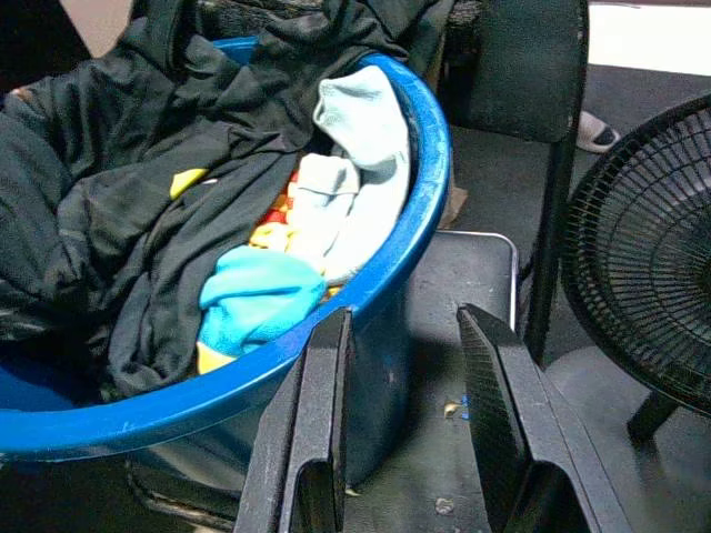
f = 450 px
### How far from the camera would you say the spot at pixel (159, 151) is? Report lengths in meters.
About 0.336 m

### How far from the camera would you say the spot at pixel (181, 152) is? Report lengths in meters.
About 0.312 m

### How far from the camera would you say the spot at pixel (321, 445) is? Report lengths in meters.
About 0.068 m

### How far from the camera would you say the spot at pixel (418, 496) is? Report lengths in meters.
About 0.350 m

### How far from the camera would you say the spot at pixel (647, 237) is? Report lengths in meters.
About 0.401 m

